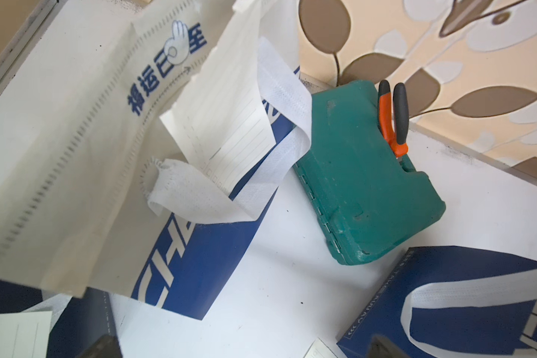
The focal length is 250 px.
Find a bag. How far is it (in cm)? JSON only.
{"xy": [65, 230], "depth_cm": 8.3}
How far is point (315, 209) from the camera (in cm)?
36.3
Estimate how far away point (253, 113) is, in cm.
18.0
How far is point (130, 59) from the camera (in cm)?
9.8
